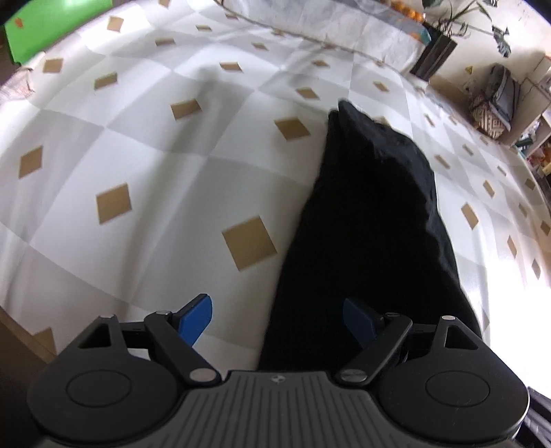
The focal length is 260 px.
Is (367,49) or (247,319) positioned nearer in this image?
(247,319)

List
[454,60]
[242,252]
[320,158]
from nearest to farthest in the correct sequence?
[242,252]
[320,158]
[454,60]

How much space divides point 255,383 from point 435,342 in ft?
0.201

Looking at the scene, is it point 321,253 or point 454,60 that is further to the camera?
point 454,60

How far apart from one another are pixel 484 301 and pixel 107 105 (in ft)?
2.115

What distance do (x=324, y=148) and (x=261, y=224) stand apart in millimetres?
156

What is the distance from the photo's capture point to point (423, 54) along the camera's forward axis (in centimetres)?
107.6

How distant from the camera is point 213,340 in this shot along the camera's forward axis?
19.6 cm

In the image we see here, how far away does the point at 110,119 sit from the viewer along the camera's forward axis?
0.283 m

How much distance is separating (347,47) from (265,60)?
111.3cm

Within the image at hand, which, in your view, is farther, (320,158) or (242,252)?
(320,158)

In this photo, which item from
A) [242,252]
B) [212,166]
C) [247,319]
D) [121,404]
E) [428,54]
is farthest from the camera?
[428,54]

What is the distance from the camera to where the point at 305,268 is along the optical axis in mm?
240

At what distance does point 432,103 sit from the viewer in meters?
0.685

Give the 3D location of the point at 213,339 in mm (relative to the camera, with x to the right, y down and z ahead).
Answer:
(-53, 83, 197)

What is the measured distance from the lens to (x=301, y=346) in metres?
0.206

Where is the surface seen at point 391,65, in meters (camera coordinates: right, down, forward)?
(0.715, -1.088, 1.220)

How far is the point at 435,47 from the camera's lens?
1000 mm

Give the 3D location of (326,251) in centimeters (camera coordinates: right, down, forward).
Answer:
(4.9, 1.2, 25.1)

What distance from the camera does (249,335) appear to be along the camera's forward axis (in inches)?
8.10

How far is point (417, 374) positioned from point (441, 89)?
222.2 cm

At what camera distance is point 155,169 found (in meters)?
0.280

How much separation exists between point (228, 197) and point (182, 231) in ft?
0.199
